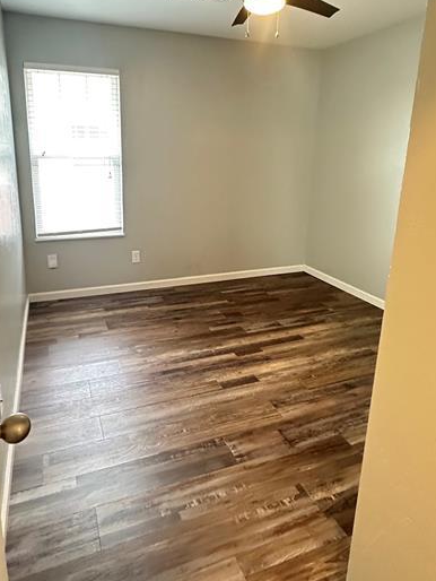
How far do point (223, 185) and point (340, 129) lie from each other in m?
1.36

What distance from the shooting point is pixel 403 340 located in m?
0.99

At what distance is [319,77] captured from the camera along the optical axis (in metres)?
4.06

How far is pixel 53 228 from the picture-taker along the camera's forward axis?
11.5 feet

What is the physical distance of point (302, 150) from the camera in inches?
169

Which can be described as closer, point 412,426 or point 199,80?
point 412,426

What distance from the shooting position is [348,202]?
405cm

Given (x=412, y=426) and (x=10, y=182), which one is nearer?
(x=412, y=426)

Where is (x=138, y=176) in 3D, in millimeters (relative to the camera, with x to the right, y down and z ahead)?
(-783, -1122, 3620)

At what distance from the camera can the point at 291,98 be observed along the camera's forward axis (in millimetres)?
4026

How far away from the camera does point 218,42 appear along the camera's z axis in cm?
350

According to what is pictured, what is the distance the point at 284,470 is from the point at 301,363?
0.98 metres

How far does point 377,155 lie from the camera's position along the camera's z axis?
3.60 meters

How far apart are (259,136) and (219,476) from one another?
10.8 feet

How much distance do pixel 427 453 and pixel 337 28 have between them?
11.7 feet

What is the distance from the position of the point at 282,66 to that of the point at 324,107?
654 millimetres

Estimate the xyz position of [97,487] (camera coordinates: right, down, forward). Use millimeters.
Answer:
(-540, 857, 1817)

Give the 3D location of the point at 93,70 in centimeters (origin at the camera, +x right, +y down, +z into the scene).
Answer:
(-111, -196, 313)

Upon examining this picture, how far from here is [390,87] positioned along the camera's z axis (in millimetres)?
3353

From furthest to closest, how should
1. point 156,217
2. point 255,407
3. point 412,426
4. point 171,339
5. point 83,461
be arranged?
1. point 156,217
2. point 171,339
3. point 255,407
4. point 83,461
5. point 412,426

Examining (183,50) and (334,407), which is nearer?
(334,407)

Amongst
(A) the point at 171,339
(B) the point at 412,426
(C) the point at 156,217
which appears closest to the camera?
(B) the point at 412,426

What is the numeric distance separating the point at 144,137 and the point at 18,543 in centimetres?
311
